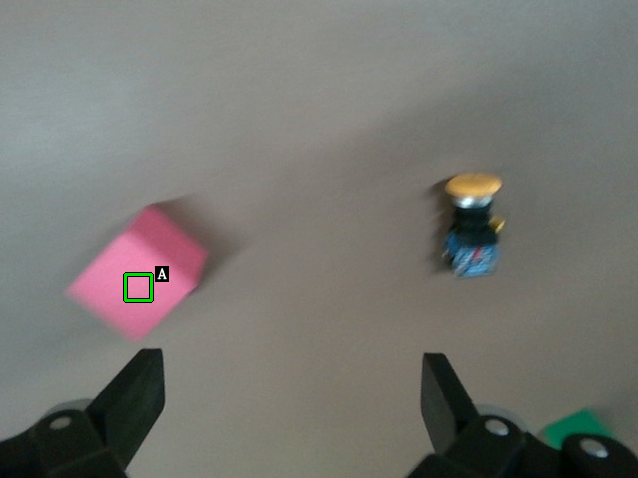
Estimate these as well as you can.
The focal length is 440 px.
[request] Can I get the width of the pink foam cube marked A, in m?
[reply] Roughly 0.082 meters.
